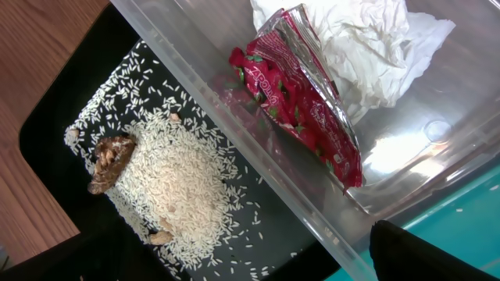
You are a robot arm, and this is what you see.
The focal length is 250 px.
| Up/down to aim the fingers at the black tray located at 106,45 (camera frame) | Up |
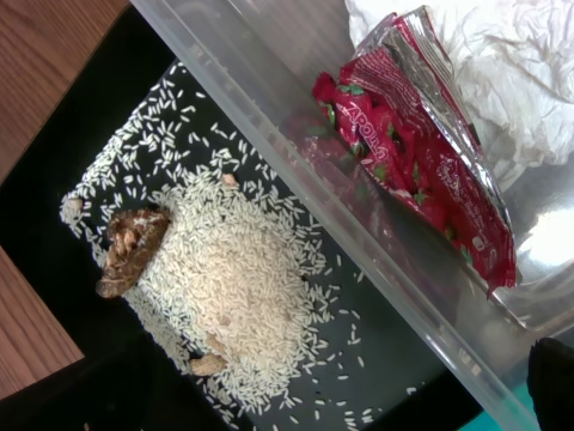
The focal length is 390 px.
| Up/down to aim the fingers at the black tray located at 130,61 (camera frame) | Up |
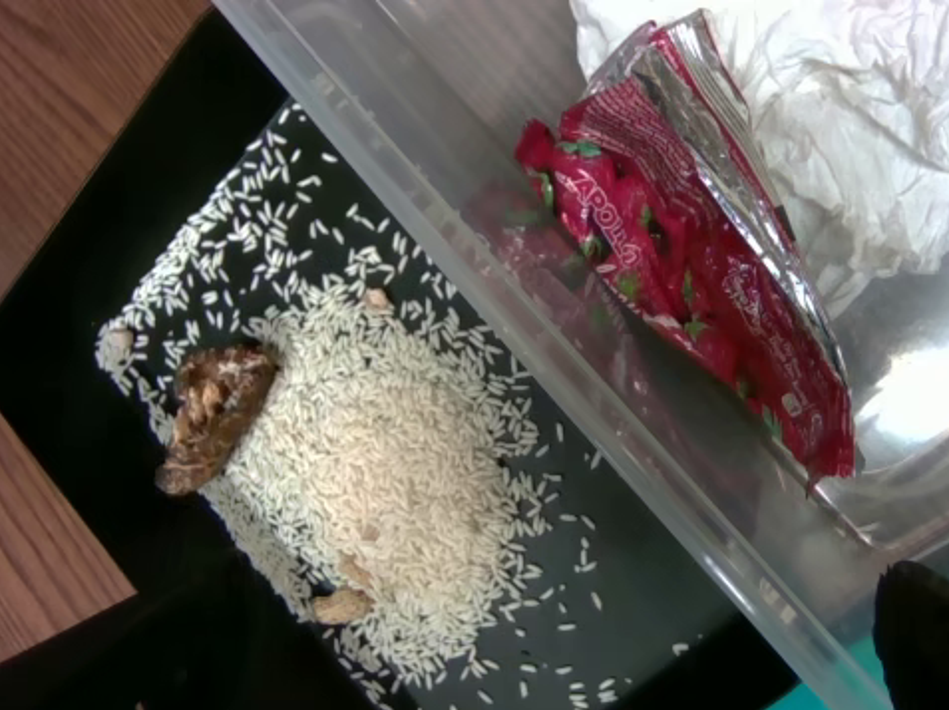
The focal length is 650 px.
| Up/down to aim the fingers at the white napkin located at 902,102 (camera frame) | Up |
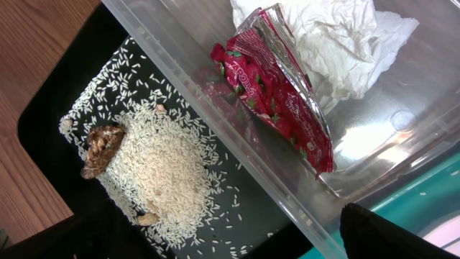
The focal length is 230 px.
| Up/down to aim the fingers at the white napkin located at 352,37 (camera frame) | Up |
